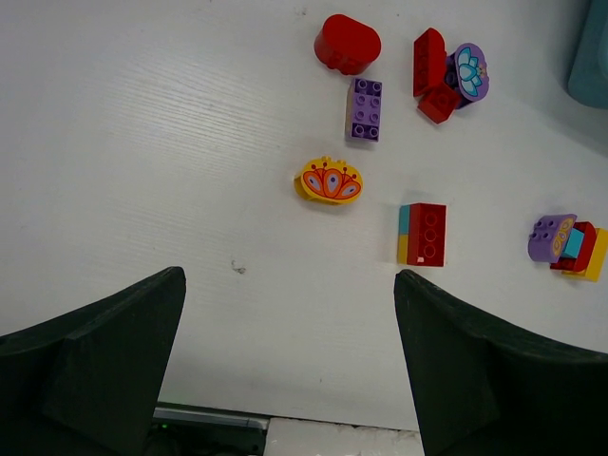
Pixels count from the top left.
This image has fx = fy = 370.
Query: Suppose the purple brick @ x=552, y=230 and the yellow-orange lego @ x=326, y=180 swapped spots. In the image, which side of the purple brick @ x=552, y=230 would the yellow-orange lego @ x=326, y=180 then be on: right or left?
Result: Right.
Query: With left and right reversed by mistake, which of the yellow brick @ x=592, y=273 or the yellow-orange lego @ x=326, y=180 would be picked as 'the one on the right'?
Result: The yellow-orange lego.
